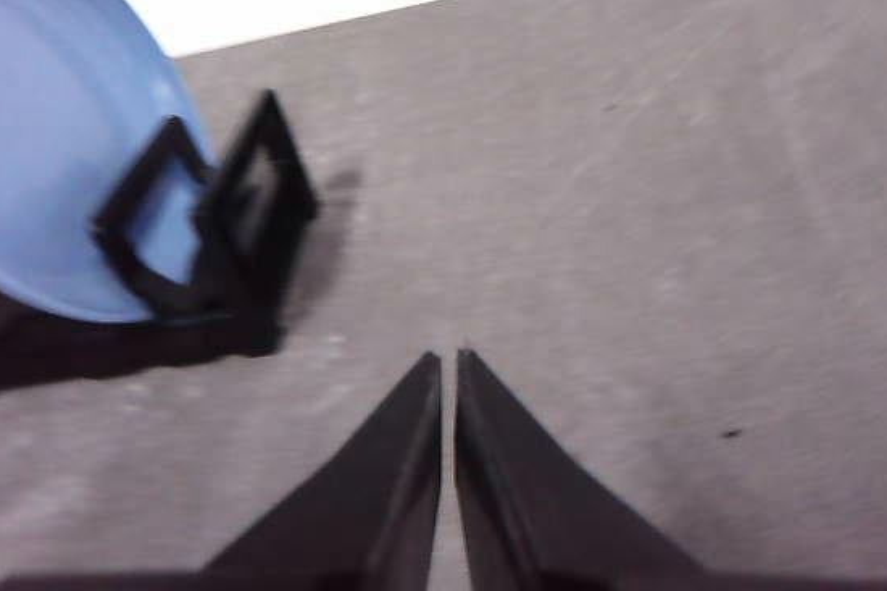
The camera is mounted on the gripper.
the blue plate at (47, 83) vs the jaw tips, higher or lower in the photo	higher
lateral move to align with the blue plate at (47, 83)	left by 19.3 cm
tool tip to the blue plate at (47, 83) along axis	24.7 cm
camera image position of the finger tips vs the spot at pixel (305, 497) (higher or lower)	higher
